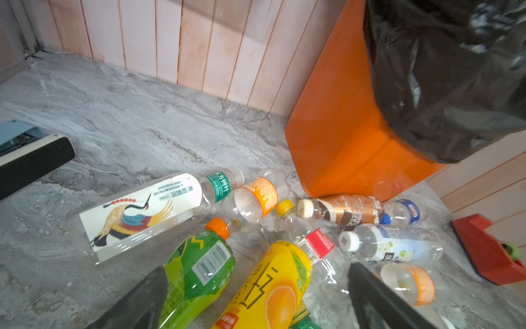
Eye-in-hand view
<question>Compared with the jaws, is the orange bin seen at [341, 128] on the left or the right?</question>
<answer>right</answer>
<question>How far should the end effector advance along its axis to be level with the yellow orange-juice bottle seen at [273, 284]?</question>
<answer>6.6 cm</answer>
<question>Please estimate how far the orange bin lies ahead of the gripper tips along its pointing axis.</question>
<answer>24.8 cm</answer>
<question>Euclidean distance, fingertips → the green-labelled bottle seen at [196, 271]?</question>
<answer>10.7 cm</answer>
